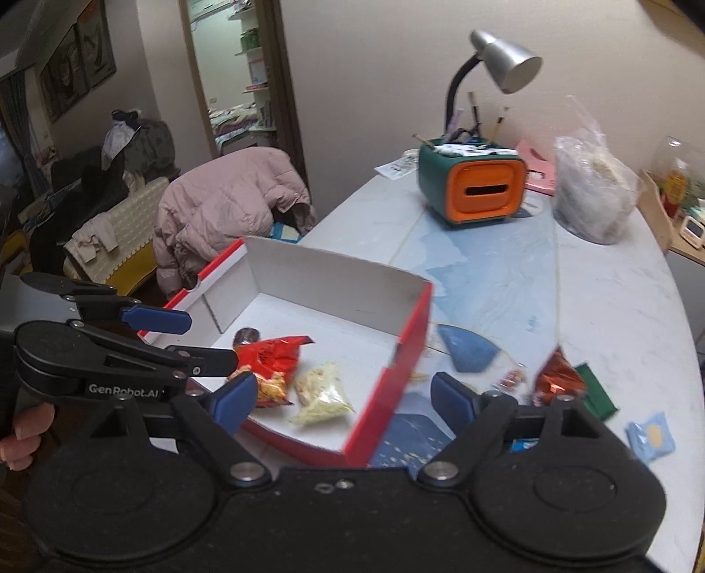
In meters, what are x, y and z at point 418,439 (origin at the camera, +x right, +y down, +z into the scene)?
(0.077, 0.148, 0.322)

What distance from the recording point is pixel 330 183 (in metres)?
1.293

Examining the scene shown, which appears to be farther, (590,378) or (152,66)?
(152,66)

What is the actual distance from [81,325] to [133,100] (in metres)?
2.176

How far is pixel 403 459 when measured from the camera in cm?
30.8

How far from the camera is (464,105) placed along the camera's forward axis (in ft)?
2.733

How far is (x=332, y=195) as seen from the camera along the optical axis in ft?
4.362

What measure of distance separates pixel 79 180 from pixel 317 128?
1880mm

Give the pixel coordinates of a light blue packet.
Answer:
(651,436)

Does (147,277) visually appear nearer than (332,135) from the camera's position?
No

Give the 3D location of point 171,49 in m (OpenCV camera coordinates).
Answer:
(-1.030, -1.479, 1.295)

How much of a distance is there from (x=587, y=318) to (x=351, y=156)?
1013mm

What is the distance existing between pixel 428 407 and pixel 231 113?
4040 millimetres

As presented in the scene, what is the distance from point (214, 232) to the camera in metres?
0.920

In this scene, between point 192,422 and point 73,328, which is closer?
point 192,422

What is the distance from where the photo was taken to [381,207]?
0.682 m

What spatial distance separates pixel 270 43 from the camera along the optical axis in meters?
1.963

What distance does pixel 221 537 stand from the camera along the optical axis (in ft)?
0.126
